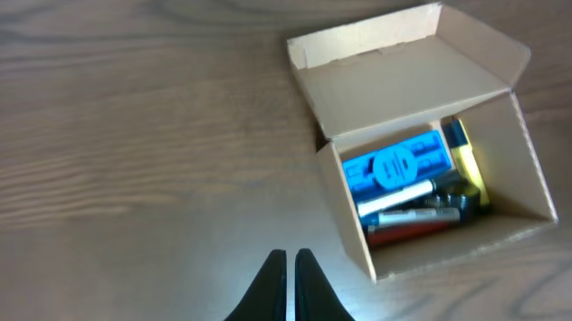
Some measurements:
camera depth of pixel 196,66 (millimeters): 377
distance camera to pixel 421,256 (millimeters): 290
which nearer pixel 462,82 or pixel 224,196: pixel 462,82
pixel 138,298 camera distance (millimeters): 350
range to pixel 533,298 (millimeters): 368
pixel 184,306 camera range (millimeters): 352
